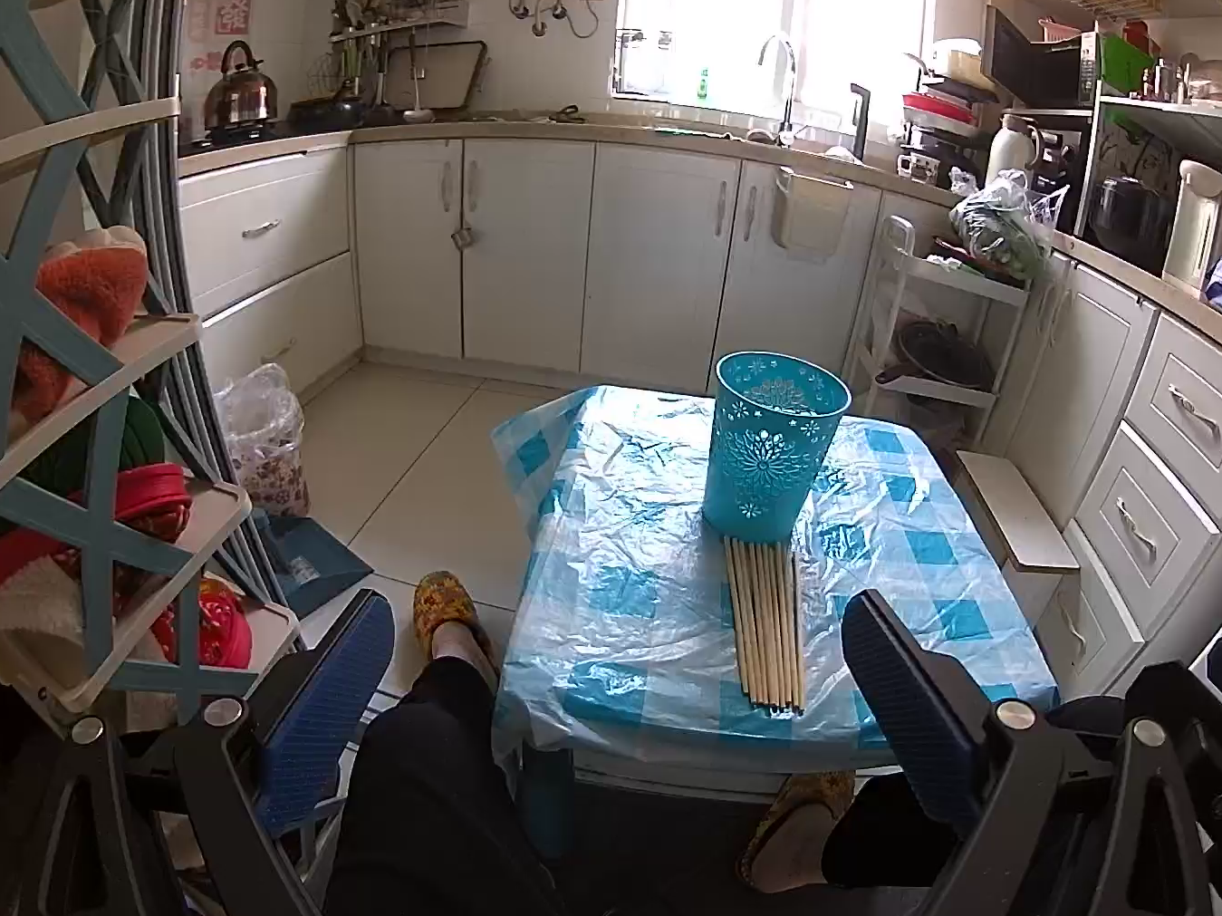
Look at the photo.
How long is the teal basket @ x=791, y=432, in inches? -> I'd put the teal basket @ x=791, y=432 at 7.5 in.
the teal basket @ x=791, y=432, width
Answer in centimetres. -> Somewhere near 10.6 cm.
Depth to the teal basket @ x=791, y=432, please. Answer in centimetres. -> I'd estimate 45.5 cm.
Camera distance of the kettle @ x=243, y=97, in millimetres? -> The kettle @ x=243, y=97 sits about 1080 mm away.
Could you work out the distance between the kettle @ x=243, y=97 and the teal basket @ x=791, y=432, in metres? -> They're about 1.640 m apart.
